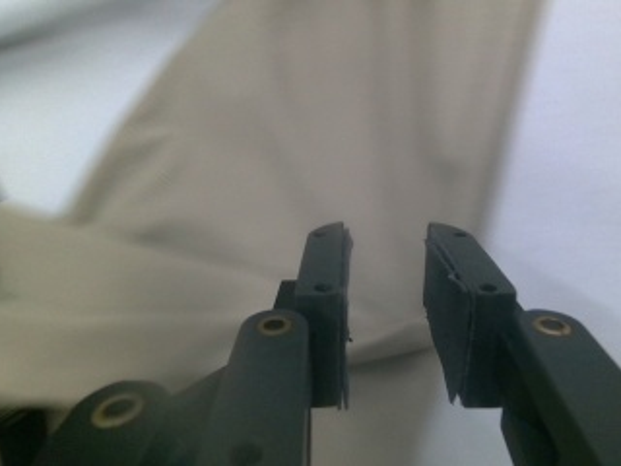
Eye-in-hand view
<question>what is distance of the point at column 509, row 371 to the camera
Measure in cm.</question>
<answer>6.7 cm</answer>
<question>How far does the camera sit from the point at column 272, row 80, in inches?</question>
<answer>8.5 in</answer>
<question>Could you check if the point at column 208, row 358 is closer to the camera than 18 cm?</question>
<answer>yes</answer>
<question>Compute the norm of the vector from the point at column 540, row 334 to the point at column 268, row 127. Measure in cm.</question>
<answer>16.2 cm</answer>
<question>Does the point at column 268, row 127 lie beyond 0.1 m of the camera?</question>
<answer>yes</answer>
